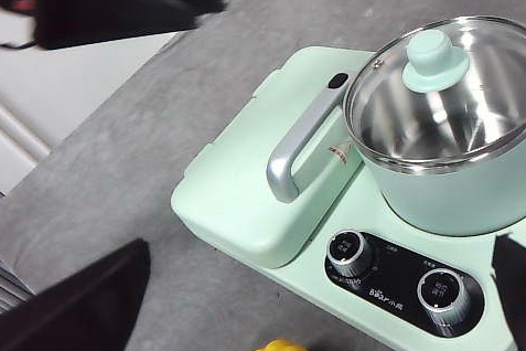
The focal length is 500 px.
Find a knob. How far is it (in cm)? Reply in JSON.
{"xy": [350, 256], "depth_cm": 39.3}
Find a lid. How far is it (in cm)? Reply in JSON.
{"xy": [455, 92], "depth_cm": 35.4}
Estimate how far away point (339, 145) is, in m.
0.466
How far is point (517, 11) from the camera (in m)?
0.630
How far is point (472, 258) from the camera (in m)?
0.372
